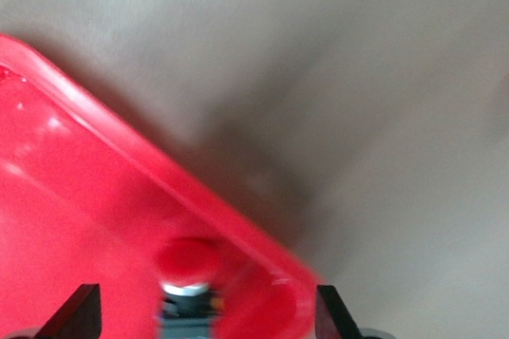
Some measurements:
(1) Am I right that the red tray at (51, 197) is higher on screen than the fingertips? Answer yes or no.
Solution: yes
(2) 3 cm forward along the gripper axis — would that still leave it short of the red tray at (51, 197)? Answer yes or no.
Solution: yes
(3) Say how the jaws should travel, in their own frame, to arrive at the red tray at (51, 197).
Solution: 9.9 cm left, 3.1 cm up, 5.9 cm forward
